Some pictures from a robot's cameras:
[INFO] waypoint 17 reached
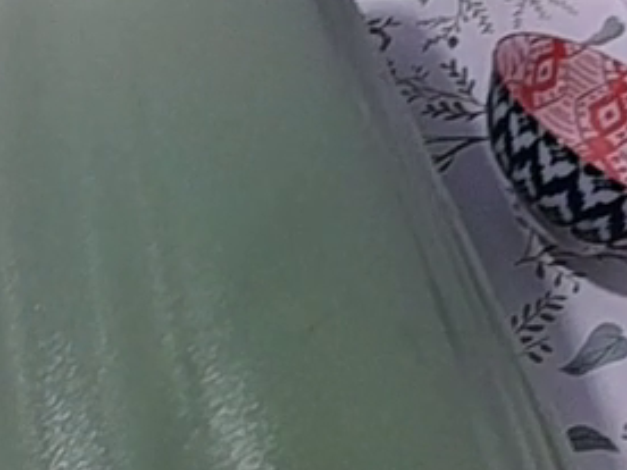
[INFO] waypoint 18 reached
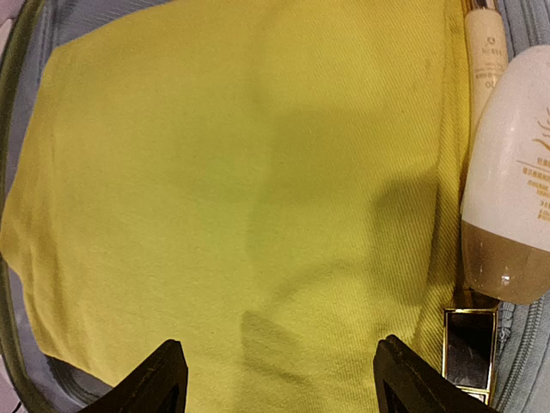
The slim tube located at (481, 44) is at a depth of 9.1 cm.
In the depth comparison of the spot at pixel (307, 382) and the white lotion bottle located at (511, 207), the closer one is the white lotion bottle located at (511, 207).
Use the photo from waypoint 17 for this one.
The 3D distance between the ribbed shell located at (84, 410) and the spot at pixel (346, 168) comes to 5.2 cm.
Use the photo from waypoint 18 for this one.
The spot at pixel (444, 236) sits 10.7 cm from the camera.
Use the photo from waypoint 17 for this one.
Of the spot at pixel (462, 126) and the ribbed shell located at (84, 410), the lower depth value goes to the ribbed shell located at (84, 410).
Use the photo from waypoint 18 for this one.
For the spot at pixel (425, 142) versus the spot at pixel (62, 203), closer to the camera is the spot at pixel (425, 142).
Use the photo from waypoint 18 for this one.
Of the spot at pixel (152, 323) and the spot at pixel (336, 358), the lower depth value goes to the spot at pixel (336, 358).
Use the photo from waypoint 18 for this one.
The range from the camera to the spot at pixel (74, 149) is 16.1 cm.
